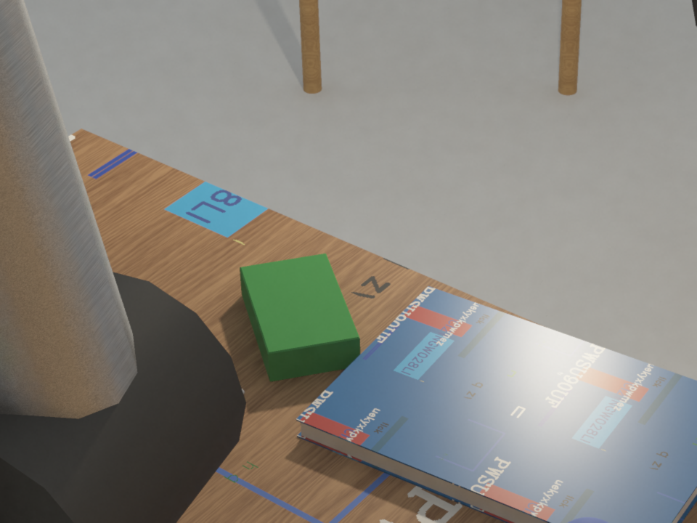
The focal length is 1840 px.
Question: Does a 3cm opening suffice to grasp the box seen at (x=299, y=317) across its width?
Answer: Nope.

